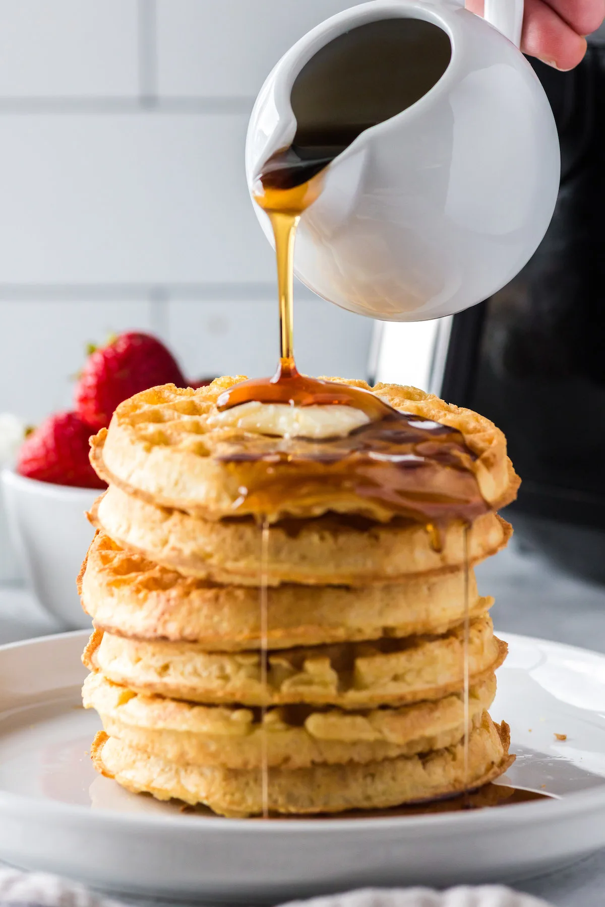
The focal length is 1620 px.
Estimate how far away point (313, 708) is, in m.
0.331
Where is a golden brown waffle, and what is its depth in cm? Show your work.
Pixel: (210, 485)
Edges: (91, 453), (508, 460)
Size in pixels = √((508 - 91)² + (460 - 453)²) = 417 px
Real size ≈ 8.8 cm
Depth = focal length · real size / size in pixels = 1620 · 8.8 / 417 = 34.2 cm
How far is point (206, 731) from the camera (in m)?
0.329
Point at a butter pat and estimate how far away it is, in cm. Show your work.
Pixel: (292, 419)
Edges: (210, 417), (368, 421)
Size in pixels = √((368 - 210)² + (421 - 417)²) = 158 px
Real size ≈ 3.3 cm
Depth = focal length · real size / size in pixels = 1620 · 3.3 / 158 = 33.8 cm
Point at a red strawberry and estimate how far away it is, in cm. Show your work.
Pixel: (122, 376)
Edges: (75, 406), (165, 347)
Size in pixels = √((165 - 75)² + (406 - 347)²) = 108 px
Real size ≈ 3.6 cm
Depth = focal length · real size / size in pixels = 1620 · 3.6 / 108 = 54.0 cm
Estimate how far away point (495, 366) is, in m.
0.542
